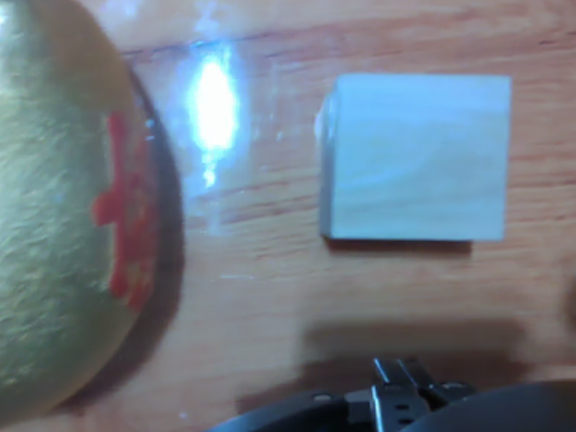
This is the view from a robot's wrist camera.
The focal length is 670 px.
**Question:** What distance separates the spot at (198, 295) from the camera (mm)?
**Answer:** Maybe 293 mm.

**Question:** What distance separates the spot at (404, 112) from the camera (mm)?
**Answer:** Maybe 235 mm.

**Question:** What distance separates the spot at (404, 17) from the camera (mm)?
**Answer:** Maybe 295 mm.

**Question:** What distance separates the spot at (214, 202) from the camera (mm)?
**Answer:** Maybe 293 mm.

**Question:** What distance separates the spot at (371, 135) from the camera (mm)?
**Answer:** Maybe 235 mm.

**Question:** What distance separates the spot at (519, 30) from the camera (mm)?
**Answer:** Maybe 297 mm.

